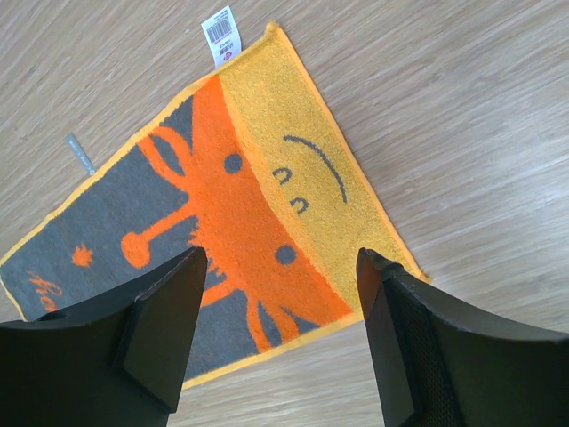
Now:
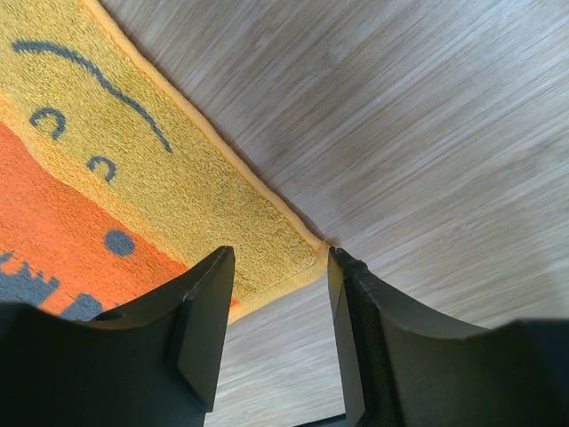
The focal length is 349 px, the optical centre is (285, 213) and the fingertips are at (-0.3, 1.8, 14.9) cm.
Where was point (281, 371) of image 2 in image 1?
[340, 399]
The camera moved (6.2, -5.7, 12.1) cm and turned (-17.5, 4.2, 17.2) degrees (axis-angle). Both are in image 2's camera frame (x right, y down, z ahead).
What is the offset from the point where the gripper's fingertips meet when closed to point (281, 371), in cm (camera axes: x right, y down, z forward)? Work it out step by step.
Match in image 1: (340, 399)
Lens distortion: small
With the camera's turn undone = (340, 399) rotated by (17.5, -4.2, -17.2) degrees = (342, 260)
Shift in y = 260 - 371 = -111 px
Pixels from centre = 260 - 213 = 47 px
Depth = (focal length * move down - pixels from centre * move ahead) / shift = (349 * (-5.7) - 47 * 12.1) / (-111) = (-1989.3 - 568.7) / (-111) = -2558 / (-111) = 23.0 cm
Right of the camera = (x - centre x) * depth / focal length = (281 - 285) * 23.0 / 349 = -0.3 cm
Down from the camera = (y - centre y) * depth / focal length = (371 - 213) * 23.0 / 349 = 10.4 cm
From the fingertips = (right, down, depth) - fingertips = (-0.3, 10.4, 23.0) - (-0.3, 1.8, 14.9) = (0.0, 8.6, 8.1) cm
Between the fingers? no
